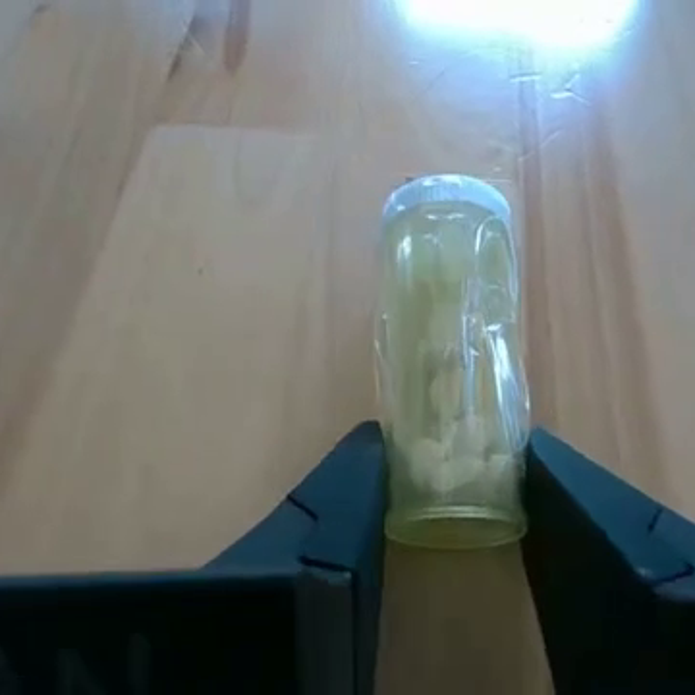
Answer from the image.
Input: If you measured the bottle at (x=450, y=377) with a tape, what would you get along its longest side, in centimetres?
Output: The maximum extent of the bottle at (x=450, y=377) is roughly 6.8 centimetres.
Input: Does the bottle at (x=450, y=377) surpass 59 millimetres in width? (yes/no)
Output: no
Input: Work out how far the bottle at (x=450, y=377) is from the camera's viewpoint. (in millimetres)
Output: The bottle at (x=450, y=377) is at a depth of 103 millimetres.
